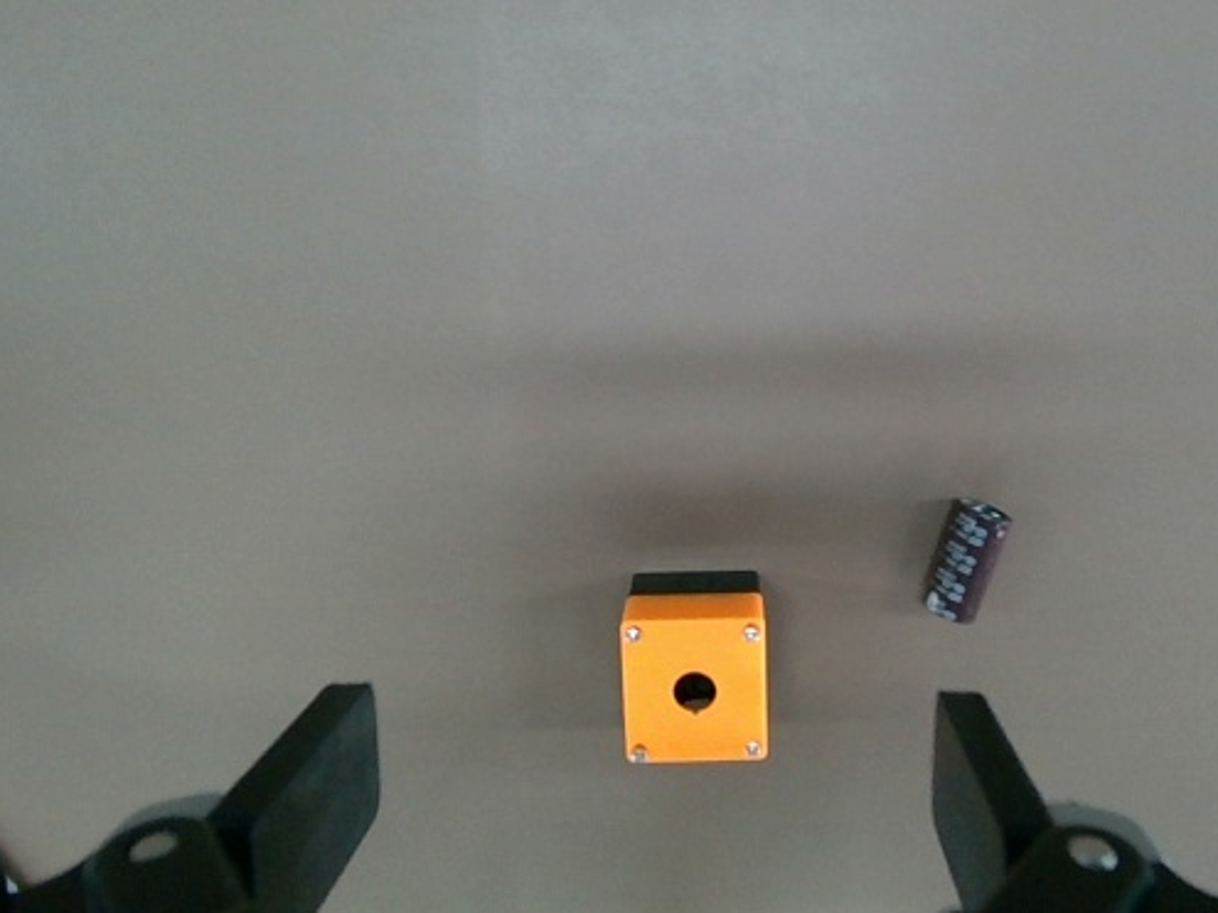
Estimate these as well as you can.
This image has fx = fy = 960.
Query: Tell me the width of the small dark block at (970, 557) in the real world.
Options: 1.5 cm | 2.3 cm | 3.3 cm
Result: 3.3 cm
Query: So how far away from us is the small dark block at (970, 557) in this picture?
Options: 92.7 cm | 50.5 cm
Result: 50.5 cm
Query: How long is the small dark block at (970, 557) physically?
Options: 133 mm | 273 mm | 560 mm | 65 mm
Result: 65 mm
